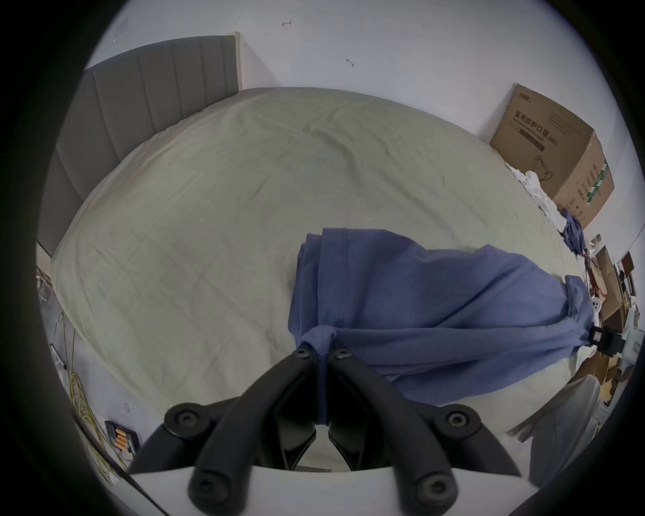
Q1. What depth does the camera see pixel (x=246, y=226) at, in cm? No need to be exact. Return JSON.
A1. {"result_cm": 18}

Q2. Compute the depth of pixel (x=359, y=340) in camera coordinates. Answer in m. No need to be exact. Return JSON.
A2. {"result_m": 0.12}

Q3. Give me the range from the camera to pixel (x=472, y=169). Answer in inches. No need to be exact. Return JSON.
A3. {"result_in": 14}

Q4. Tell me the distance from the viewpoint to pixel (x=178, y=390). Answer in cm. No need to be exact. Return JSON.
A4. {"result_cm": 9}

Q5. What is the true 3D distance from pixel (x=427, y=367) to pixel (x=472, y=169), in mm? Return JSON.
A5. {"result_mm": 489}

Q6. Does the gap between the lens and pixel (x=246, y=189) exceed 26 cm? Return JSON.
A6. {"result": false}

